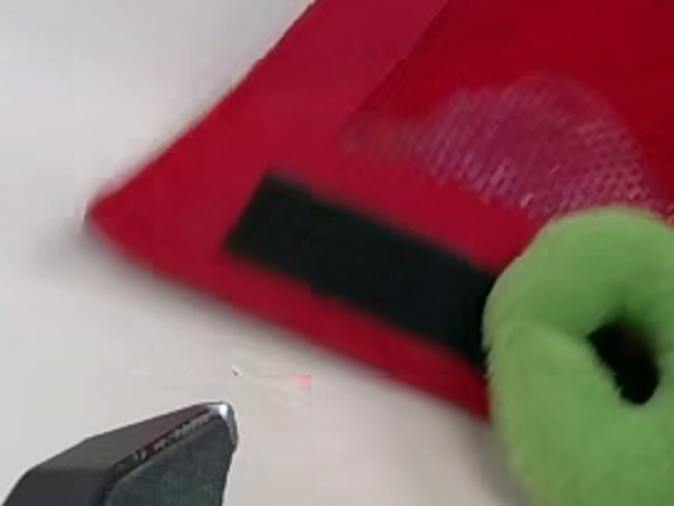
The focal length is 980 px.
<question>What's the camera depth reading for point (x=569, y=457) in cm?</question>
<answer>16.3</answer>
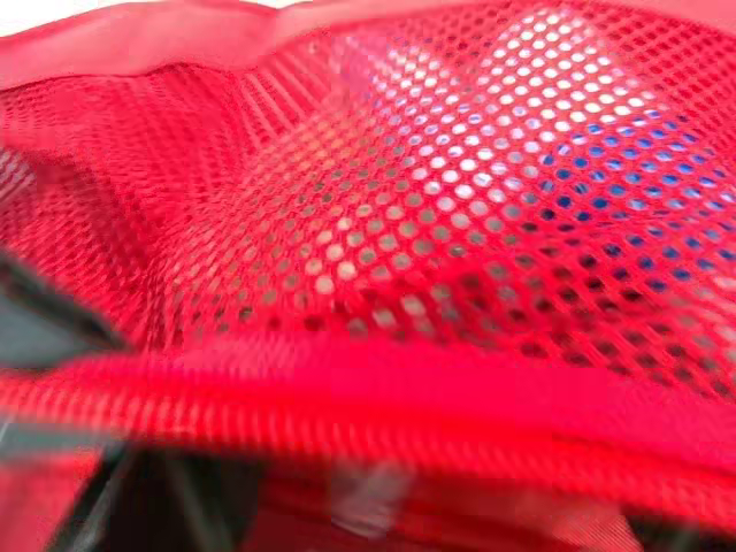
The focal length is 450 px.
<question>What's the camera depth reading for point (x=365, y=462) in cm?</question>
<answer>6.8</answer>
